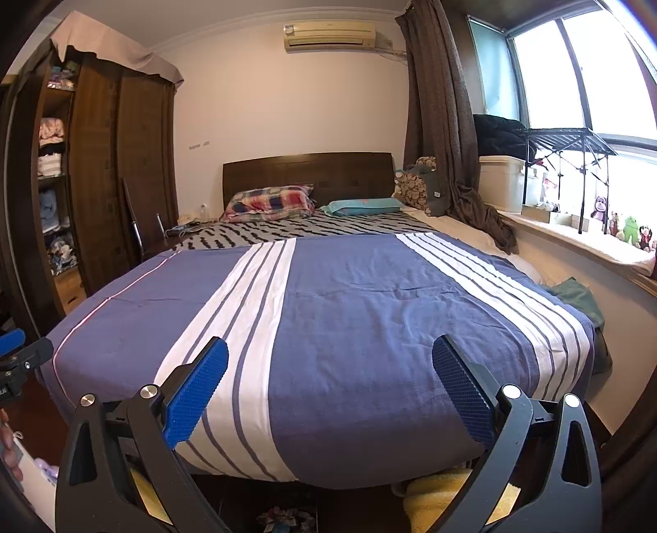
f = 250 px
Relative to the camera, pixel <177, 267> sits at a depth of 85.1 centimeters.
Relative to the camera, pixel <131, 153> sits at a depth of 134.6 centimeters.
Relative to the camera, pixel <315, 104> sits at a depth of 186.4 centimeters.
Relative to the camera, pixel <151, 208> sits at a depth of 166.5 centimeters.
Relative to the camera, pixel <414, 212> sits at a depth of 173.0 centimeters.
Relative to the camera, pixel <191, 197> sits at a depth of 208.6 centimeters.
